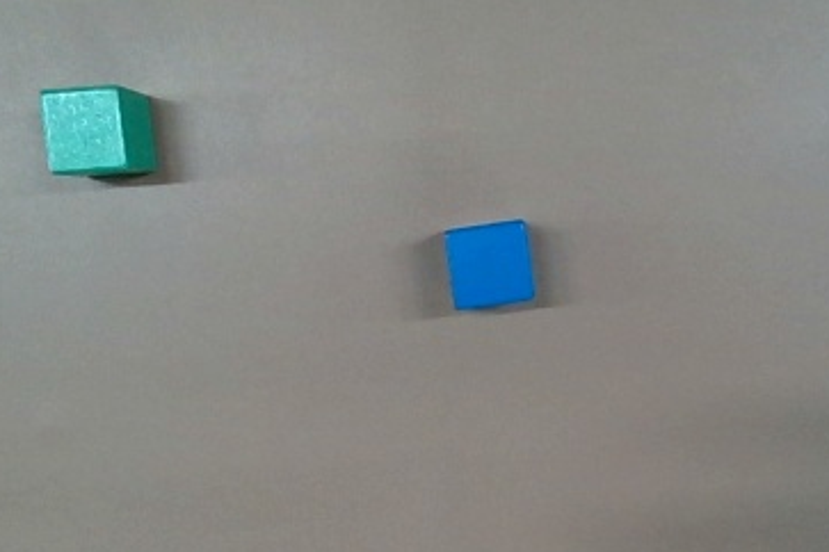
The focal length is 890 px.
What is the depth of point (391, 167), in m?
0.577
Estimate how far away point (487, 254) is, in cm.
53.9
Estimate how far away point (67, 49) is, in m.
0.566
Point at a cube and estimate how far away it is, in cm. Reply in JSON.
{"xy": [492, 272], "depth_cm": 54.1}
